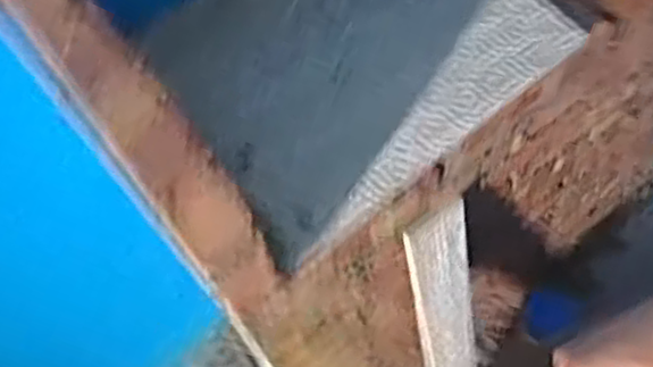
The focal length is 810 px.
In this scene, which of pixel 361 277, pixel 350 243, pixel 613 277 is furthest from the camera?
pixel 613 277

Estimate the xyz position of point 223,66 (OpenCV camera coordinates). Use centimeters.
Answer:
(-9.6, -11.0, 77.0)

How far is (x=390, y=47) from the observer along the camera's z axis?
30.58 inches

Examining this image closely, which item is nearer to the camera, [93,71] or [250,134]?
[93,71]

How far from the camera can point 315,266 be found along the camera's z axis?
0.693 metres

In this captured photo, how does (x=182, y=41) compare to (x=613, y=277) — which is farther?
(x=613, y=277)

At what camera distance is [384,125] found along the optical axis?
75.6cm

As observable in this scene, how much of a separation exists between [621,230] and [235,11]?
1.005 meters

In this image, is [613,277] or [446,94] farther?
[613,277]

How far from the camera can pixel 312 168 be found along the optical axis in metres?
0.728

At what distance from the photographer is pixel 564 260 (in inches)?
59.11

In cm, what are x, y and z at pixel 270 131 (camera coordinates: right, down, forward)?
(-5.0, -4.8, 74.2)

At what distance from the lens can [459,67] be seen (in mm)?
748

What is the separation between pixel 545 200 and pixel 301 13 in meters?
0.479

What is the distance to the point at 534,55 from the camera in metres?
0.754

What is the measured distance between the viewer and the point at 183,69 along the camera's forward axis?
75.5 centimetres

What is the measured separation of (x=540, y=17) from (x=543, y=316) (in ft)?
2.786

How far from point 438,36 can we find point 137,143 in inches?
15.17

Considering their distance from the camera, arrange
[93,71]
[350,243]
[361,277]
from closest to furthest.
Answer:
[93,71] < [350,243] < [361,277]

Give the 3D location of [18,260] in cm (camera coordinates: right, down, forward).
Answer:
(-48.1, 12.0, 132.7)

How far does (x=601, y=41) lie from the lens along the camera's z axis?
778 mm

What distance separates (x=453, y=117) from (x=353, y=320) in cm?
25.4
